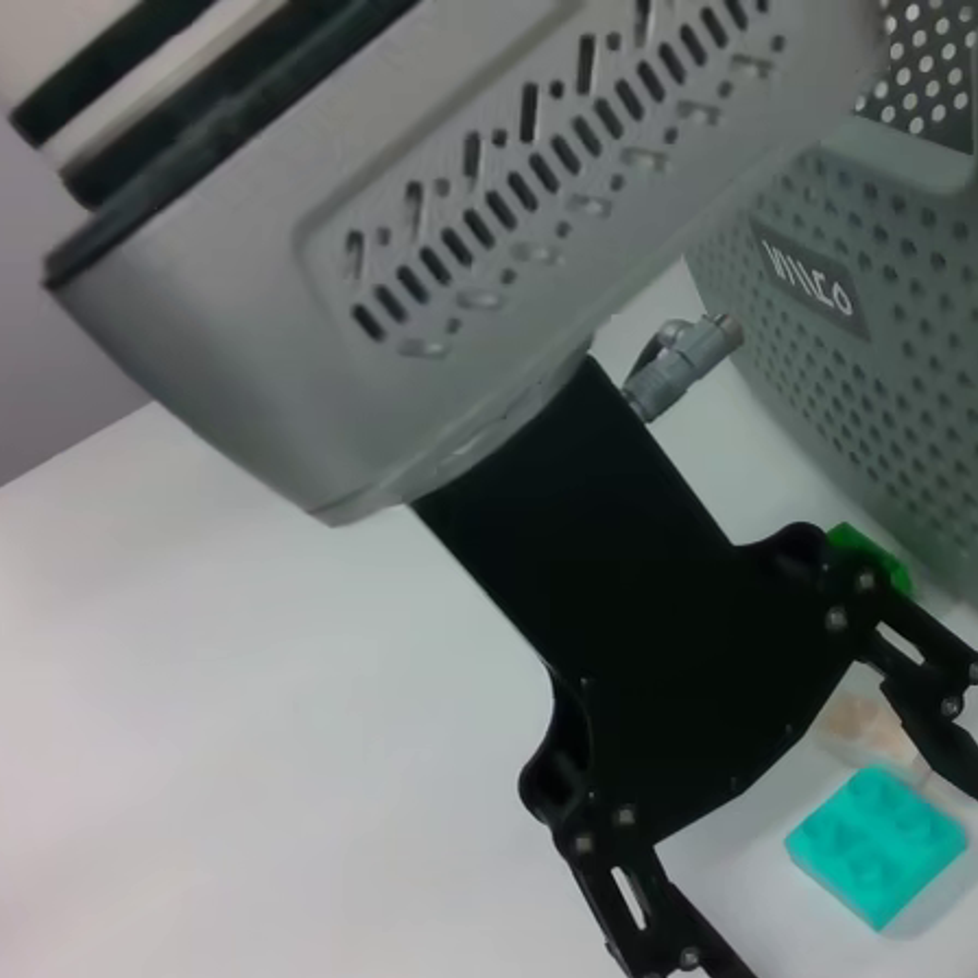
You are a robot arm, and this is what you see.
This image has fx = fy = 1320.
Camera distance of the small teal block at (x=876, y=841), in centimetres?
31.8 cm
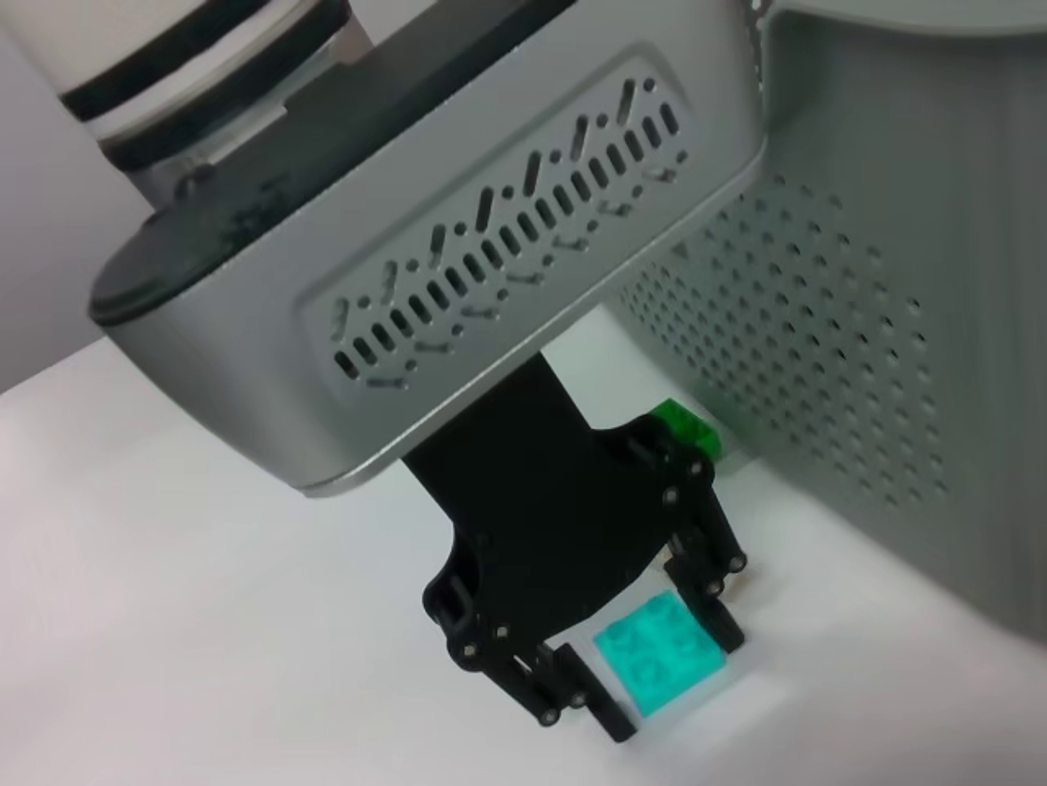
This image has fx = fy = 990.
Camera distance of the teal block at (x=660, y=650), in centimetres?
31.0 cm
